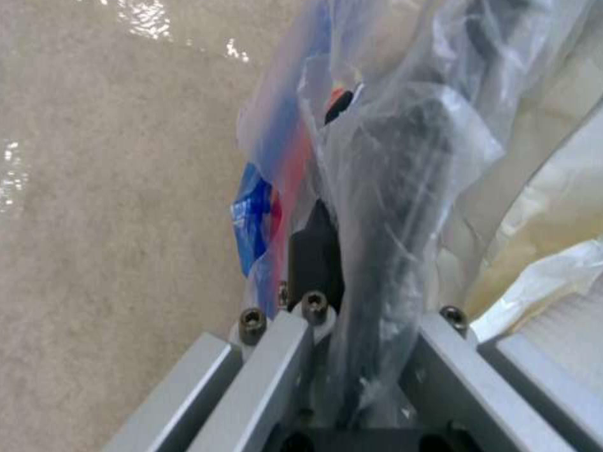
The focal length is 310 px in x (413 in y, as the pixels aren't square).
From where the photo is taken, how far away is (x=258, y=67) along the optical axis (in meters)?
0.435

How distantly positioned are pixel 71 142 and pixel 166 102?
0.382ft

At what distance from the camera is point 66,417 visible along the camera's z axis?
1.131ft

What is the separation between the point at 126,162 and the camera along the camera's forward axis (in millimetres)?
385

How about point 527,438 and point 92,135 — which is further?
point 92,135

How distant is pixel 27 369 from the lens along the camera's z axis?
34.2cm

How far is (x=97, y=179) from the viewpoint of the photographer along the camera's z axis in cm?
37.6

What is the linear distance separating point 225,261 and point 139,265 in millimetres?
102

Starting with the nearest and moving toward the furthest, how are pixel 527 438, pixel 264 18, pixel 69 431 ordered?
pixel 527 438
pixel 69 431
pixel 264 18

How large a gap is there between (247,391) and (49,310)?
0.397 m

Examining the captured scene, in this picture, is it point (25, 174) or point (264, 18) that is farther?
point (264, 18)

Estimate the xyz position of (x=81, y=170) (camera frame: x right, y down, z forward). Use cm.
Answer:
(-26.7, -5.0, 37.3)

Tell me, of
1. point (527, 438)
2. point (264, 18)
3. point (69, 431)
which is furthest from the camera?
point (264, 18)

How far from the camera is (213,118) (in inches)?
16.32

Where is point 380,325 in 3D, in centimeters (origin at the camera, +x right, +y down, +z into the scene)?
(2.1, 2.0, 8.3)

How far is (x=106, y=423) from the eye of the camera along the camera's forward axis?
1.158ft

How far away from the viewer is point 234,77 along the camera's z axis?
426mm

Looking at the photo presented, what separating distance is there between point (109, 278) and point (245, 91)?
0.248m

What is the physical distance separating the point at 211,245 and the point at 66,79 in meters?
0.234

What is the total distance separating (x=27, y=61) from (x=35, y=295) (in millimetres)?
212

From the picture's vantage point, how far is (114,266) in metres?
0.371

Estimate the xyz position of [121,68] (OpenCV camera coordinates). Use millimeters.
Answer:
(-231, -152, 394)

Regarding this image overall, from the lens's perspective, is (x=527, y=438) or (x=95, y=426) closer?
(x=527, y=438)
